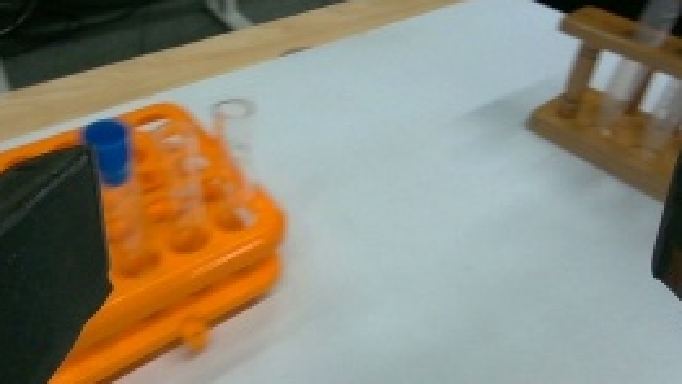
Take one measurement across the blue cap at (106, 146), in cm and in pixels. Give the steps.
True span ≈ 2.1 cm
Opposite edges: (106, 120), (106, 182)
Span in the image = 182 − 120 = 62 px
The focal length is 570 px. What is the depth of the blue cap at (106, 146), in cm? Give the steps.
Depth = focal length × true span ÷ span in the image = 570 × 2.1 ÷ 62 = 19.3 cm
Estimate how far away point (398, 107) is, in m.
0.415
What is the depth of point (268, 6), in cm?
201.7
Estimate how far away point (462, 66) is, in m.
0.469
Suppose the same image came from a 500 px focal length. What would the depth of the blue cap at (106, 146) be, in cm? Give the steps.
Depth = focal length × true span ÷ span in the image = 500 × 2.1 ÷ 62 = 16.9 cm
